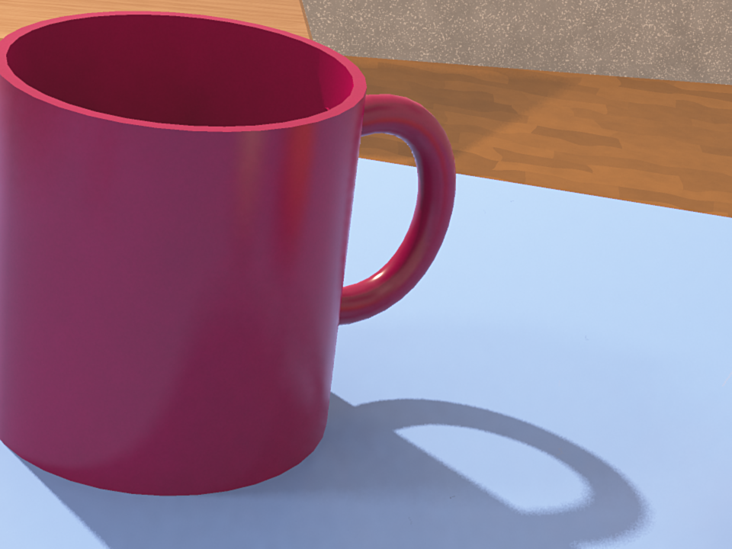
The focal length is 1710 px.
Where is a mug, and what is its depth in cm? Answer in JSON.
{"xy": [187, 244], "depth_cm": 36.6}
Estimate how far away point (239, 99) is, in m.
0.44
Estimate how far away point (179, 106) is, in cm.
43.9
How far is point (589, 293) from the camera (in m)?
0.52
